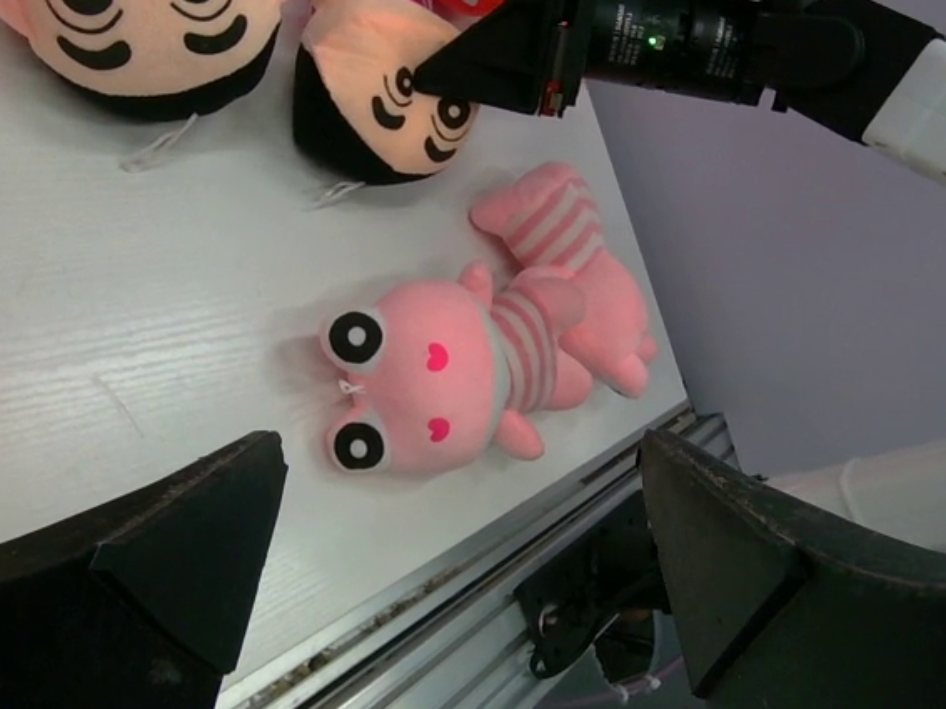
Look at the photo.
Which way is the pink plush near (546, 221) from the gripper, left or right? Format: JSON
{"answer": "right"}
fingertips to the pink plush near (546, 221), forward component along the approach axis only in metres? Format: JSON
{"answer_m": 0.318}
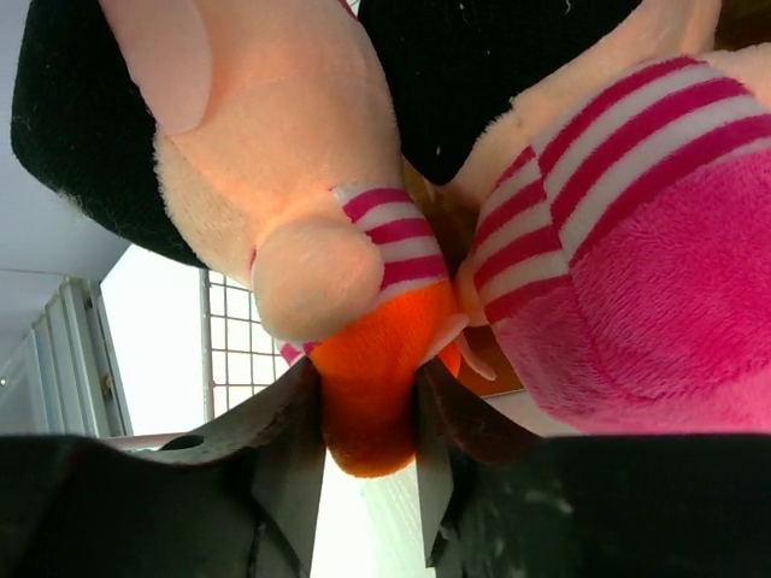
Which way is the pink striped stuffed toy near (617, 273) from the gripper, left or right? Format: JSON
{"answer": "right"}
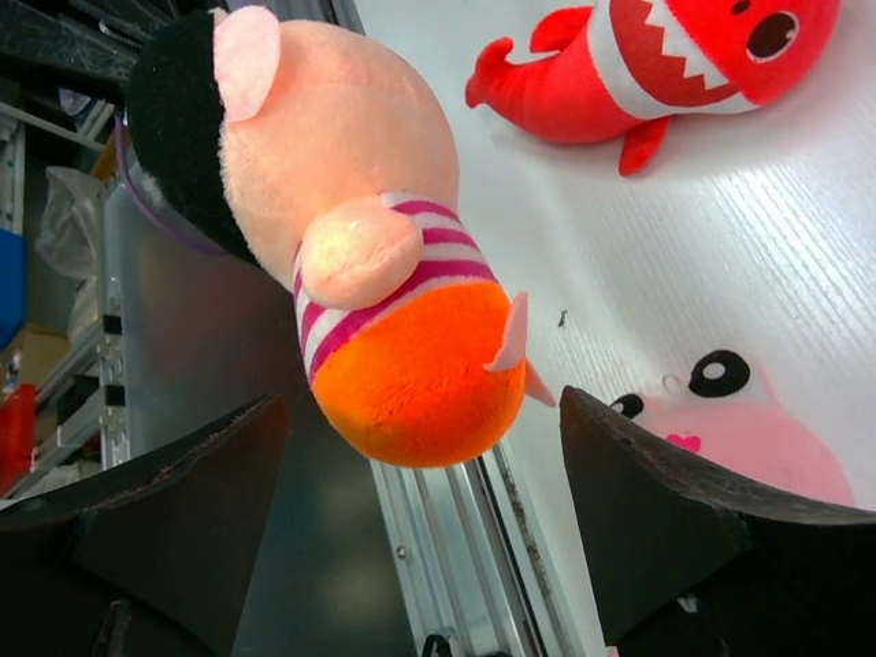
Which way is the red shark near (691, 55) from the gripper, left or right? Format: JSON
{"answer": "right"}
